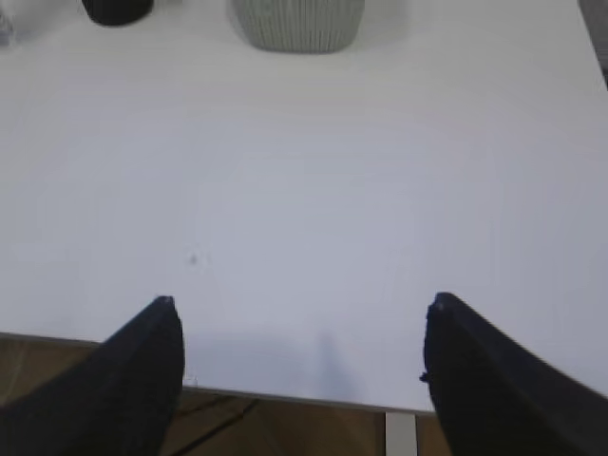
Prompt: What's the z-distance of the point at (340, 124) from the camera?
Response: 46.4 centimetres.

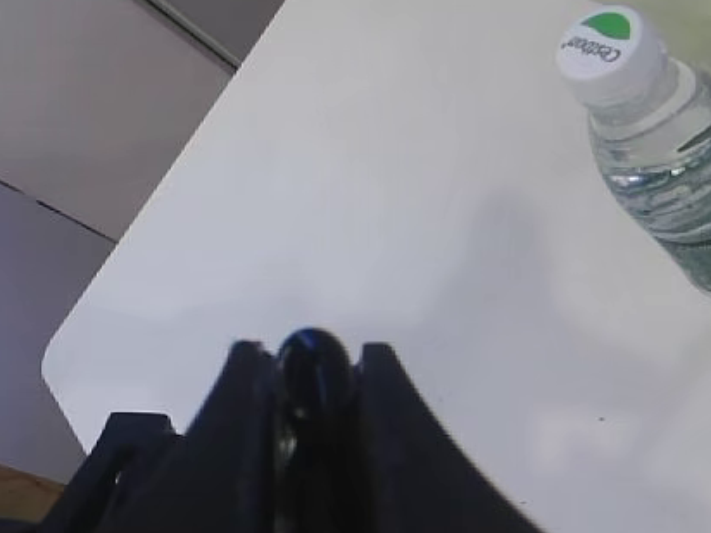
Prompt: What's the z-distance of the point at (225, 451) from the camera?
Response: 8.9 centimetres.

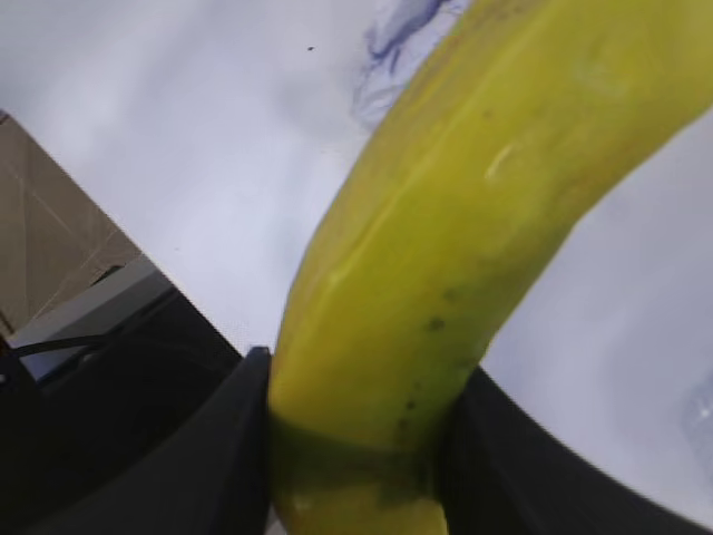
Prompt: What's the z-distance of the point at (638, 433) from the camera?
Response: 27.7 centimetres.

